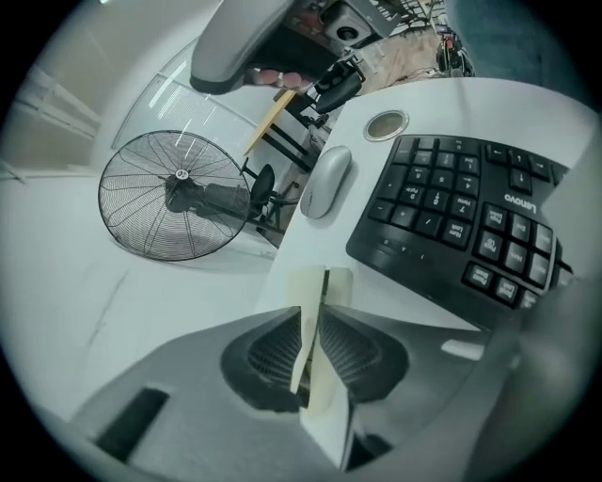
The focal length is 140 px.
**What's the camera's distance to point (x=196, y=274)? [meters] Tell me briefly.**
Point (x=196, y=274) appears at a camera distance of 0.449 meters.

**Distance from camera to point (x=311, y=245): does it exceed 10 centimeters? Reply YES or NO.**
YES

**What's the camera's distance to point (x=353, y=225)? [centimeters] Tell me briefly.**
Point (x=353, y=225) sits 14.7 centimeters from the camera.

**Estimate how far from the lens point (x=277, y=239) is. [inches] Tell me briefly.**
The estimated depth of point (x=277, y=239) from the camera is 64.0 inches.

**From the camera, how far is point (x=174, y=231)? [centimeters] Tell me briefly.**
Seen from the camera, point (x=174, y=231) lies at a depth of 48.7 centimeters.

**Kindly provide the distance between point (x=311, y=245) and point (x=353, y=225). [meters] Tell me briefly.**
The vector from point (x=311, y=245) to point (x=353, y=225) has a length of 0.061 meters.

